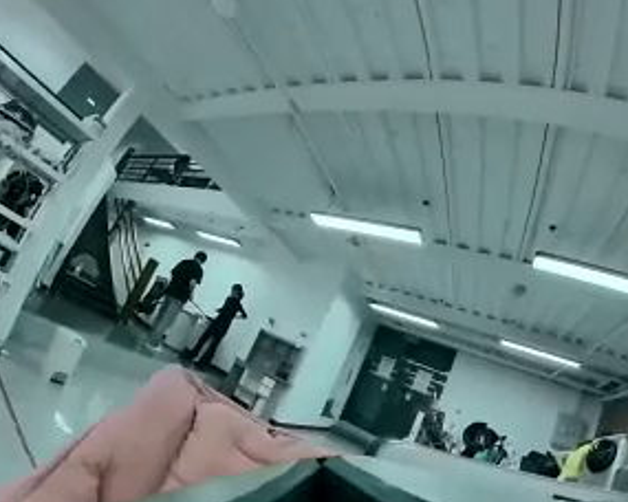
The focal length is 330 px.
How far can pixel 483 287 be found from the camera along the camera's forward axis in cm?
401.8

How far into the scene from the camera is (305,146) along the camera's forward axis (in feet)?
10.601

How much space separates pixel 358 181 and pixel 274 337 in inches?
105.90

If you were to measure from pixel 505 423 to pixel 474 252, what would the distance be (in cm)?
320.3

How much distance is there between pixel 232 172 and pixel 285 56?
2.112 meters

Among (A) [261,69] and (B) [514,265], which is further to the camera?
(B) [514,265]

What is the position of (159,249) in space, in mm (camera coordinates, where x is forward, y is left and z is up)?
(5248, 2548, 59)

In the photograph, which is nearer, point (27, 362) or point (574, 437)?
point (27, 362)

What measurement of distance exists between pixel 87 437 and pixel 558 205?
3.123 metres

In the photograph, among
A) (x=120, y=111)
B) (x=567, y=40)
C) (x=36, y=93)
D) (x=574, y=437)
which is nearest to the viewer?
(x=567, y=40)

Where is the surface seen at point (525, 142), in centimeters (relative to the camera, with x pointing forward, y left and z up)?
(205.2, -143.6, 78.2)

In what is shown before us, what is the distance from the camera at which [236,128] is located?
11.268ft

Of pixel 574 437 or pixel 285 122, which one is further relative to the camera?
pixel 574 437

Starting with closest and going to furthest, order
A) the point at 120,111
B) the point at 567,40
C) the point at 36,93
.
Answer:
the point at 567,40 < the point at 36,93 < the point at 120,111

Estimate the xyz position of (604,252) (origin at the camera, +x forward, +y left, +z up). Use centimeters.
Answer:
(244.9, -260.4, 6.8)

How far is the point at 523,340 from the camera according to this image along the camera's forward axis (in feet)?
14.460

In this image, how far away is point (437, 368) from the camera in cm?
486.9

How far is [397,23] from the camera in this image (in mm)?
1782

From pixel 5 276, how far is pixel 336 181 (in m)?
3.141

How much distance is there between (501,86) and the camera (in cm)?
174.5

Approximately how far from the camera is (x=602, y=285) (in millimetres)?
2268

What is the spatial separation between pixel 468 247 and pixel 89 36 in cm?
430.5

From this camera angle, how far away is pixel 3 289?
2.124m
